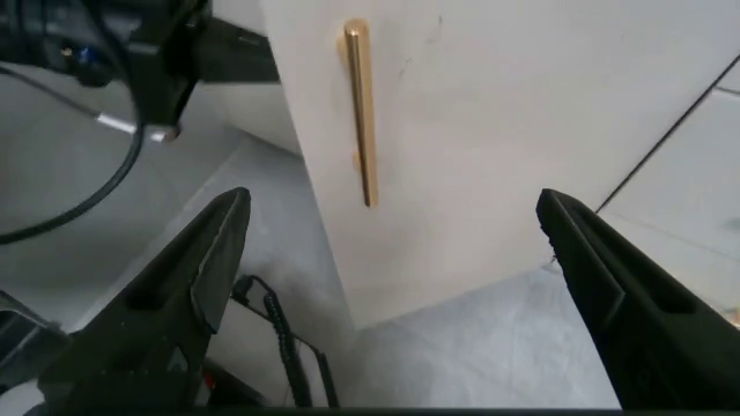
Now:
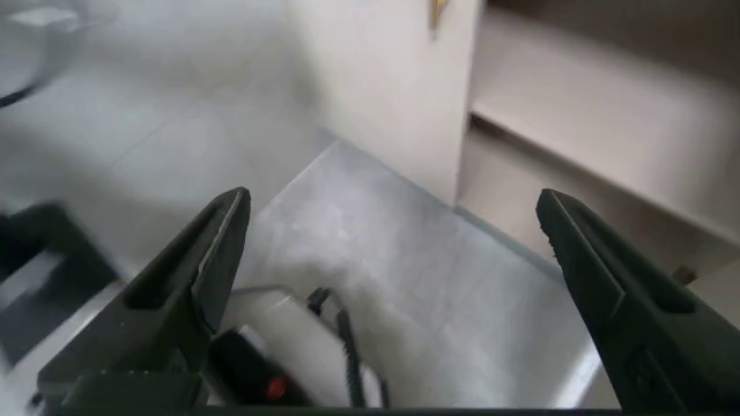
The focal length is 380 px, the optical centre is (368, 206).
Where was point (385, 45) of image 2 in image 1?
[275, 16]
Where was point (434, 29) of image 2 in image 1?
out of view
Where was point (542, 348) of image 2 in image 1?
[473, 304]
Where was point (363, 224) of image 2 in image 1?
[285, 218]
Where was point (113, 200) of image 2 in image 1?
out of view
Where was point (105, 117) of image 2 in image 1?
out of view
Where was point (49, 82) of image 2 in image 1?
out of view
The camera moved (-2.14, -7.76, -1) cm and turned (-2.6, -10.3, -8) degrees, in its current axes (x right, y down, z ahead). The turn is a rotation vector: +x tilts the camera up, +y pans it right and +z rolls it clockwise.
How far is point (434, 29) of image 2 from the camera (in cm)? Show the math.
Match in image 1: out of view, so can't triangulate
Depth by eye ≈ 48.6 cm
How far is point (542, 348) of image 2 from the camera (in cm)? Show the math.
Match in image 1: (473, 304)
Lens distortion: small
With the camera's turn undone = (473, 304) rotated by (2.6, 10.3, 8) degrees = (534, 311)
Parallax in y = 311 - 348 = -37 px
Pixels from centre = 311 - 206 = 105 px
Depth = (focal length × move down - pixels from centre × move ahead) / parallax = (380 × (-7.76) - 105 × (-1)) / (-37) = (-2948.8 - (-105)) / (-37) = -2843.8 / (-37) = 76.9 cm
